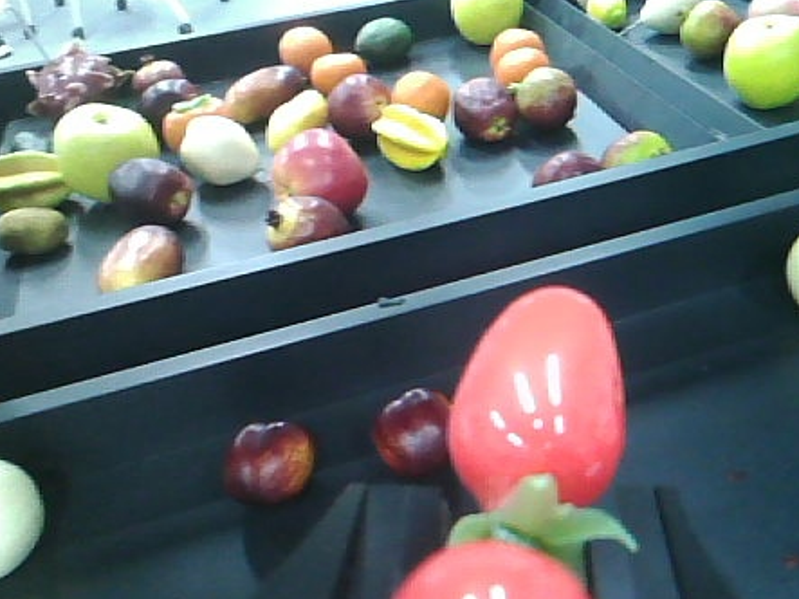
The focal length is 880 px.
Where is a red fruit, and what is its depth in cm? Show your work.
Pixel: (540, 397)
Endpoints: (453, 401), (623, 394)
Span in the image = √((623 - 453)² + (401 - 394)²) = 170 px
Real span ≈ 2.9 cm
Distance = focal length · real span / span in the image = 880 · 2.9 / 170 = 15.0 cm
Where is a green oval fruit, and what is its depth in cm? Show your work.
Pixel: (383, 40)
Endpoints: (359, 29), (409, 54)
Span in the image = √((409 - 359)² + (54 - 29)²) = 56 px
Real span ≈ 8.1 cm
Distance = focal length · real span / span in the image = 880 · 8.1 / 56 = 127.3 cm
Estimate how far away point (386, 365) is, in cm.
72.7
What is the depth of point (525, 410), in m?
0.14
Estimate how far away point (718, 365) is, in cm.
72.3
